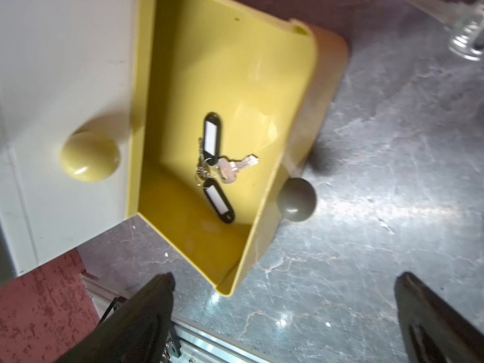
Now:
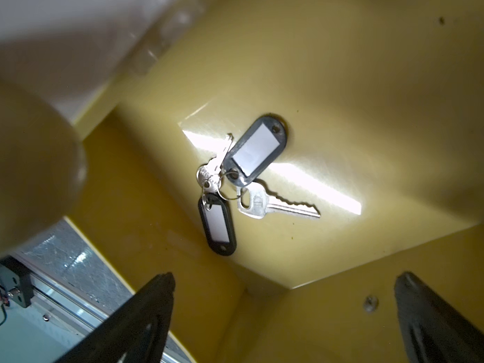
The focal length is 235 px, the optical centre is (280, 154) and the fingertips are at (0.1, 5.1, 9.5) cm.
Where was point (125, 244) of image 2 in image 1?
[189, 245]
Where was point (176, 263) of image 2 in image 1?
[212, 244]
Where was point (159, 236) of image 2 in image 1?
[199, 228]
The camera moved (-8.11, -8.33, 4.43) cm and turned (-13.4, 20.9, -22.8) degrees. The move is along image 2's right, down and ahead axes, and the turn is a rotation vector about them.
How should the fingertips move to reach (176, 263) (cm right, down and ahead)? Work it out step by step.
Match in image 1: (212, 244)
Lens distortion: small
Corrected for the turn = (212, 244) rotated by (13.4, -20.9, 22.8) degrees = (85, 142)
Disparity in y = 142 − 263 = -121 px
Pixels from centre = 142 − 154 = -12 px
Depth = (focal length × move down − pixels from centre × move ahead) / disparity = (235 × (-8.33) − (-12) × 4.43) / (-121) = (-1957.55 − (-53.16)) / (-121) = -1904.39 / (-121) = 15.7 cm
Right of the camera ≈ -7.0 cm
Down from the camera ≈ 6.9 cm
From the fingertips = (right, down, depth) − fingertips = (-7.0, 6.9, 15.7) − (0.1, 5.1, 9.5) = (-7.1, 1.8, 6.2) cm
If I closed now, would that point be between the fingertips? no
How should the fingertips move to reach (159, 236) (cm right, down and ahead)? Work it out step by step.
Match in image 1: (199, 228)
Lens distortion: small
Corrected for the turn = (199, 228) rotated by (13.4, -20.9, 22.8) degrees = (72, 119)
Disparity in y = 119 − 236 = -117 px
Pixels from centre = 119 − 154 = -35 px
Depth = (focal length × move down − pixels from centre × move ahead) / disparity = (235 × (-8.33) − (-35) × 4.43) / (-117) = (-1957.55 − (-155.05)) / (-117) = -1802.5 / (-117) = 15.4 cm
Right of the camera ≈ -7.9 cm
Down from the camera ≈ 5.0 cm
From the fingertips = (right, down, depth) − fingertips = (-7.9, 5.0, 15.4) − (0.1, 5.1, 9.5) = (-8.0, -0.1, 5.9) cm
If I closed now, would that point be between the fingertips? no
